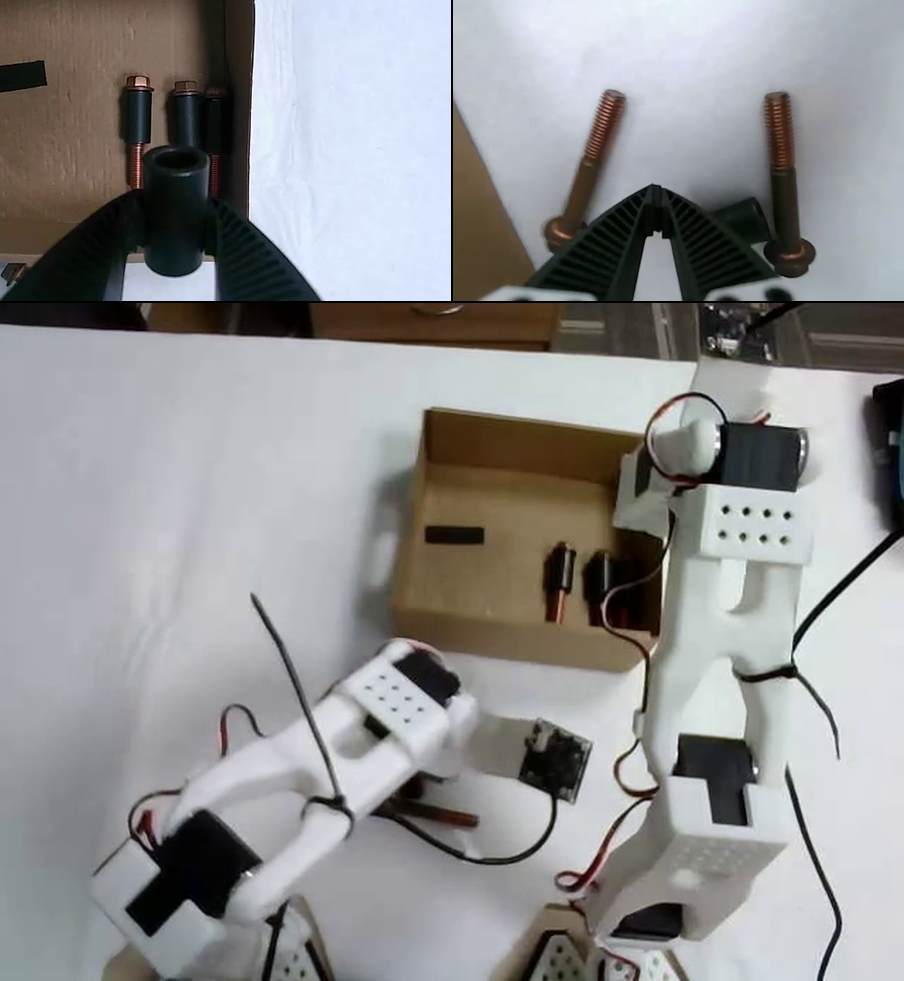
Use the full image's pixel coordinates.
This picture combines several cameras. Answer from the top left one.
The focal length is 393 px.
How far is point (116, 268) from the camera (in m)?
0.10
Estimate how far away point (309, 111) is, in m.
0.26
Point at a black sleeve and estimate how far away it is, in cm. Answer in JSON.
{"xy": [176, 224], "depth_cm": 12.4}
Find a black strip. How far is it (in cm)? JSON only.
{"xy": [9, 76], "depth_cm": 26.4}
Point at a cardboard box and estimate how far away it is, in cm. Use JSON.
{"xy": [237, 71], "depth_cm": 23.0}
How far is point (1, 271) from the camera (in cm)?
27.4
